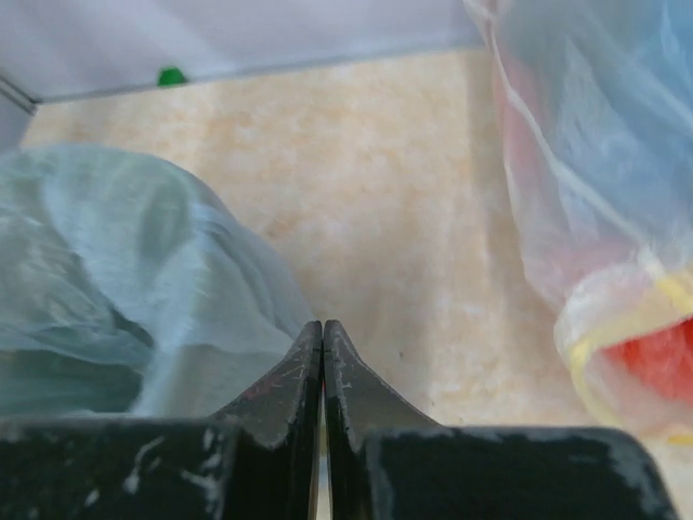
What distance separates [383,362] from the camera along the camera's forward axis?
18.92 inches

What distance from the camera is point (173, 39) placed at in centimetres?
70.8

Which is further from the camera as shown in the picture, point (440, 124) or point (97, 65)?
point (97, 65)

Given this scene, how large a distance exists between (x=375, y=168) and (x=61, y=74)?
2.058ft

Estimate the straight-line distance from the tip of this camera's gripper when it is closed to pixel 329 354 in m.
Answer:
0.04

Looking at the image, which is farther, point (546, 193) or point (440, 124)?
point (440, 124)

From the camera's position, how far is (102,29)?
70.7cm

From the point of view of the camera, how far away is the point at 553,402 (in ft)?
1.38

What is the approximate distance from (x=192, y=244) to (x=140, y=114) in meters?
0.63

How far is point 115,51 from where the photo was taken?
747mm

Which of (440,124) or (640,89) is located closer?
(640,89)

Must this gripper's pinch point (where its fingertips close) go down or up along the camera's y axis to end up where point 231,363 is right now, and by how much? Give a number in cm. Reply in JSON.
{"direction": "down", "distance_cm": 2.8}

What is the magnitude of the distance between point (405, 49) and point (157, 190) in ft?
1.64

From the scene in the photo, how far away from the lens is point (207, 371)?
0.698 ft

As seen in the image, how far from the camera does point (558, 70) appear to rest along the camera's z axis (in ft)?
1.02

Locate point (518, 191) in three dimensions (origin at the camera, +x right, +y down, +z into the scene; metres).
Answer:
(0.135, -0.054, 0.371)

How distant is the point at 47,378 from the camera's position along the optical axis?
0.34 m

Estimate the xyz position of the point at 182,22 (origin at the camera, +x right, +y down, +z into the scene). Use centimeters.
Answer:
(-24.0, -34.6, 67.5)

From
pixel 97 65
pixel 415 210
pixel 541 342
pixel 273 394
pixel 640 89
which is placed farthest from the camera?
pixel 97 65

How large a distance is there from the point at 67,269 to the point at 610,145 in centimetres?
36.1

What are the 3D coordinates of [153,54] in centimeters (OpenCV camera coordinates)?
(-31.1, -33.0, 74.3)

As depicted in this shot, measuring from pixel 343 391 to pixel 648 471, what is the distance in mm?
60

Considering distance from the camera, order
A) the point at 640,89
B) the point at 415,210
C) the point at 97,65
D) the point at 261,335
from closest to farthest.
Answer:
1. the point at 261,335
2. the point at 640,89
3. the point at 415,210
4. the point at 97,65

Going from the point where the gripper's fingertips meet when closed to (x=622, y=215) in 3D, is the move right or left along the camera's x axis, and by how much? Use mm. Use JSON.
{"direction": "right", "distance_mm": 177}

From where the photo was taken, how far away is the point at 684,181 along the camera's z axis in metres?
0.26

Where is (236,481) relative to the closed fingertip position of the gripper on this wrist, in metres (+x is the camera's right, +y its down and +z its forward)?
(0.000, -0.006, -0.117)

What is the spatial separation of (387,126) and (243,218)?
0.22 metres
